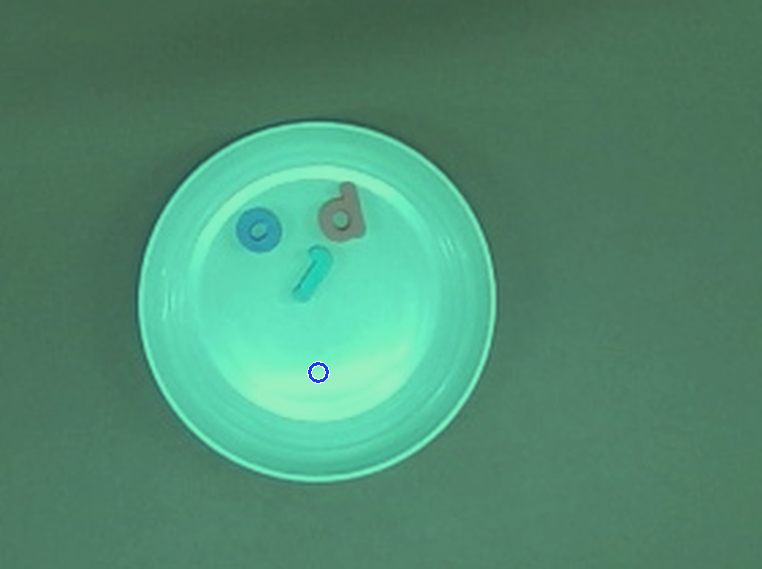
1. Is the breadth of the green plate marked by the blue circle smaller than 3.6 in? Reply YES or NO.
NO
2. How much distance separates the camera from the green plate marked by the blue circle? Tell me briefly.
It's 23.5 in away.
